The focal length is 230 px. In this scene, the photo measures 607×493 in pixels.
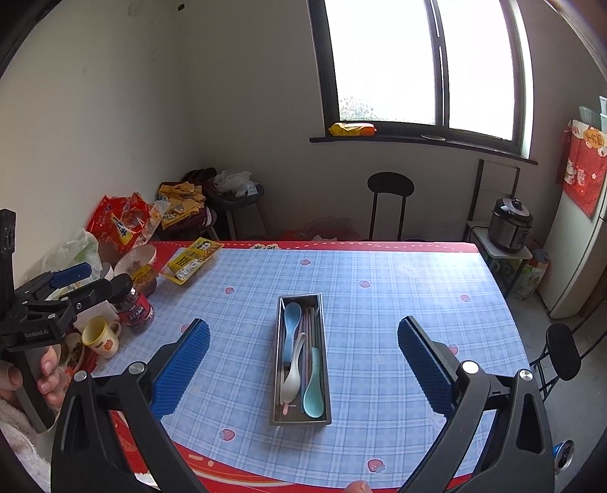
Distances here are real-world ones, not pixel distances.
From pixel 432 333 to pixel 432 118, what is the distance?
4.308ft

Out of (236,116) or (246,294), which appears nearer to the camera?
(246,294)

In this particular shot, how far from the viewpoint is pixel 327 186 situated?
1351 mm

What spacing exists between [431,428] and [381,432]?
0.299 ft

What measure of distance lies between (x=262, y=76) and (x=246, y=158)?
0.525 m

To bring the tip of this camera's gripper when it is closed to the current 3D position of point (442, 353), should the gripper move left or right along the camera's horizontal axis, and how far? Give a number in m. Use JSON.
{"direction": "right", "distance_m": 0.056}

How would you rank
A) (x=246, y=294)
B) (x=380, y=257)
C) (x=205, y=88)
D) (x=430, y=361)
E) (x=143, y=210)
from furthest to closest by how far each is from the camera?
(x=205, y=88), (x=143, y=210), (x=380, y=257), (x=246, y=294), (x=430, y=361)

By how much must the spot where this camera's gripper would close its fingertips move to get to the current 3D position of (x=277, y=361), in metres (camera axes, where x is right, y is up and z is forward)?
(-0.046, -0.162, 0.261)

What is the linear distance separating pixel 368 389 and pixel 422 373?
347mm

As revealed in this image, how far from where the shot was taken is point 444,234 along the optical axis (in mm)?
1402

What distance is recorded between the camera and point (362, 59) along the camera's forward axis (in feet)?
3.152

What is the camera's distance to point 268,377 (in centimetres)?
40.3

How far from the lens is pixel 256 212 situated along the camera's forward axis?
1476mm

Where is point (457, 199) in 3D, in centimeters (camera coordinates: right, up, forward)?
(99.7, 33.9, 123.2)

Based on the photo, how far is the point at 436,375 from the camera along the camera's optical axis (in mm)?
70

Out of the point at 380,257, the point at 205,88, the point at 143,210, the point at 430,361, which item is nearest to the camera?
the point at 430,361

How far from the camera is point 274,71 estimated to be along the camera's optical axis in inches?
39.29

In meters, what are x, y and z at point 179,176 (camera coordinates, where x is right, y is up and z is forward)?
(-0.735, 0.454, 1.216)

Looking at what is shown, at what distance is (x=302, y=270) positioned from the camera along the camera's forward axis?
642 mm

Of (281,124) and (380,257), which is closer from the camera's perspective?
(380,257)

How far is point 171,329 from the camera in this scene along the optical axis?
511 mm

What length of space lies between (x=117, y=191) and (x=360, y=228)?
140.6 cm

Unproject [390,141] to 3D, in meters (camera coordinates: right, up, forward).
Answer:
(0.488, 0.613, 1.118)

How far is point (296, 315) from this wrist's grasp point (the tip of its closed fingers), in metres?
0.381

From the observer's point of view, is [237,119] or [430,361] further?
[237,119]

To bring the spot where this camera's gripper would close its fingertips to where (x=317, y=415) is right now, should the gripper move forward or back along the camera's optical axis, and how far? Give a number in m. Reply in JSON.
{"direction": "forward", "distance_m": 0.182}

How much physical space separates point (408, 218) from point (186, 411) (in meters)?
1.485
